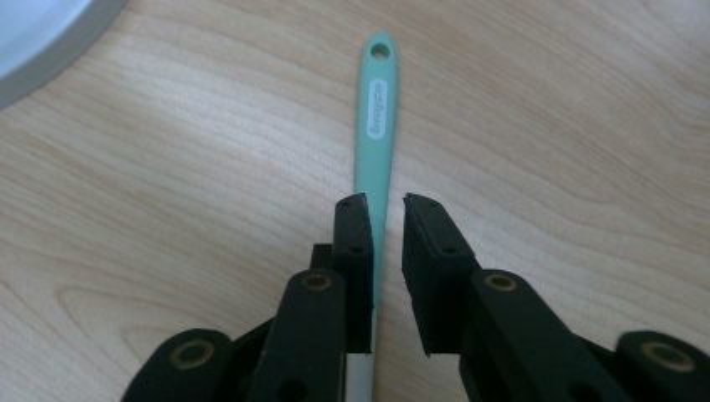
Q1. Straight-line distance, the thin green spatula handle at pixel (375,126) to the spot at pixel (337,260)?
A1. It comes to 7.6 centimeters.

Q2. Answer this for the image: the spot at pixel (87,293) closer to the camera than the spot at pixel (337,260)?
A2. No.

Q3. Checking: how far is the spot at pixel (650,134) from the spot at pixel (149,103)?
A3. It's about 20.5 centimeters.

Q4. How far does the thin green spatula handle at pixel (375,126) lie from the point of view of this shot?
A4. Estimated at 13.9 centimeters.

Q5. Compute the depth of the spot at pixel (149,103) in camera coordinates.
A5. The depth is 14.4 centimeters.

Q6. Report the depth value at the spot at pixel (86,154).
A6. The spot at pixel (86,154) sits about 14.0 centimeters away.

